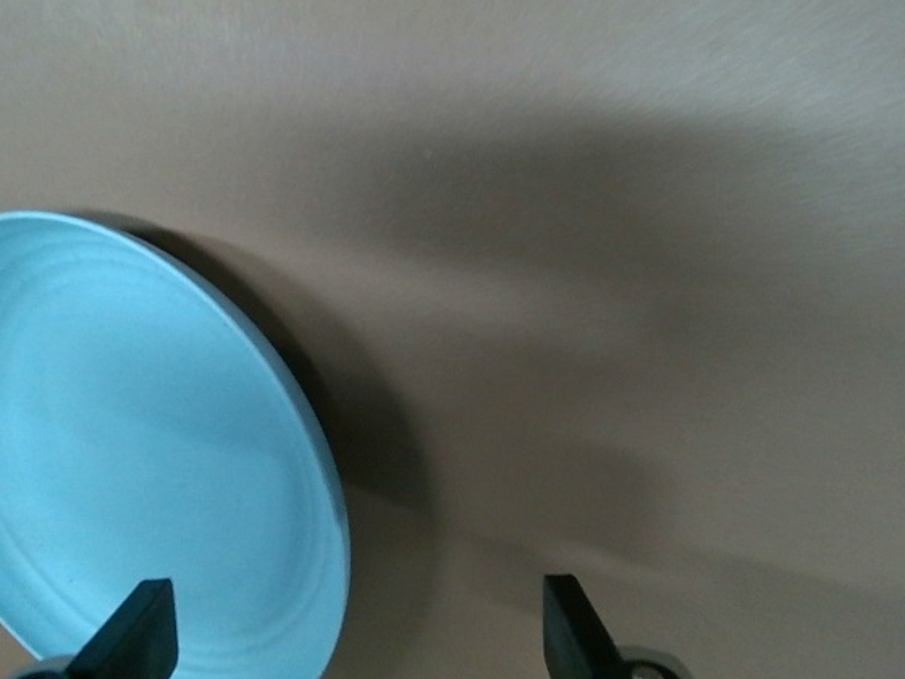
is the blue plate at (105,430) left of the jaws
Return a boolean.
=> True
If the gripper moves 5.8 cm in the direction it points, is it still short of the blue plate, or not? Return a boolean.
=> True
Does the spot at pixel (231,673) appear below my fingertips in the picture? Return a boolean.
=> True.
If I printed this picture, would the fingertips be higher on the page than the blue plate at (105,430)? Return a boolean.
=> False.
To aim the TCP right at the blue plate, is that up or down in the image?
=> Up.
